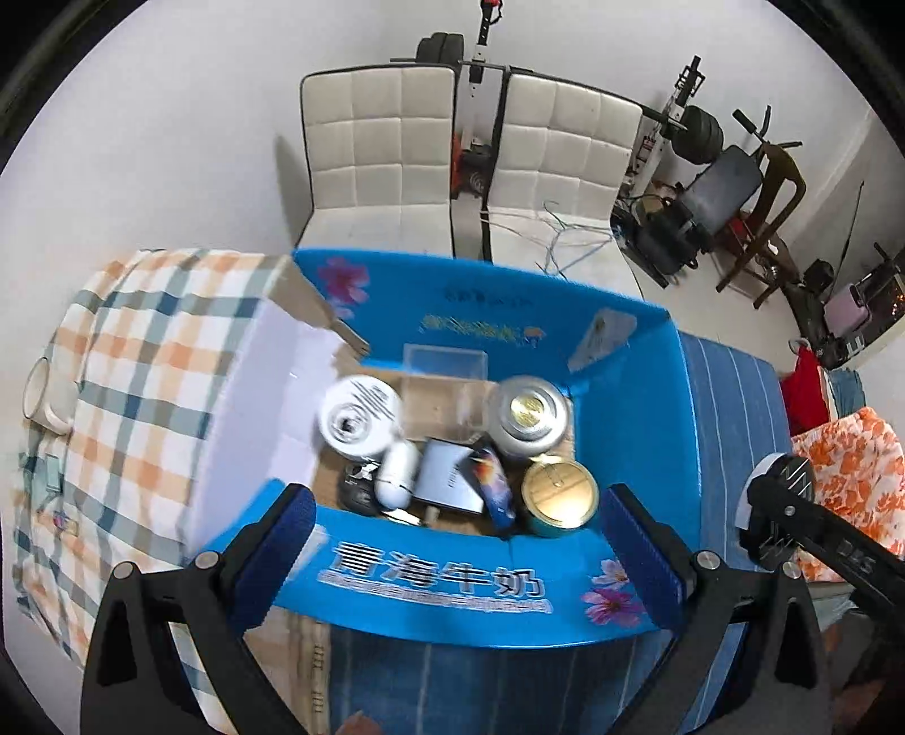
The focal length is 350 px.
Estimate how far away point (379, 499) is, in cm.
25.7
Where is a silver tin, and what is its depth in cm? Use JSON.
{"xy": [529, 416], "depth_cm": 26.6}
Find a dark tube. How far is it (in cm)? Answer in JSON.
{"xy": [492, 487], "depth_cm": 25.9}
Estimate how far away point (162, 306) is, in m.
0.335
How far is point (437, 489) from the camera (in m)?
0.265
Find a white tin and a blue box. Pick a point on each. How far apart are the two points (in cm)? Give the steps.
White tin: at (361, 417), depth ≈ 27.1 cm
Blue box: at (634, 430), depth ≈ 26.4 cm
Offset in the image plane ≈ 22.7 cm
Depth offset = 27.1 - 26.4 = 0.7 cm
Distance = √(offset in the image plane² + depth offset²) = √(22.7² + 0.7²) = 22.7 cm
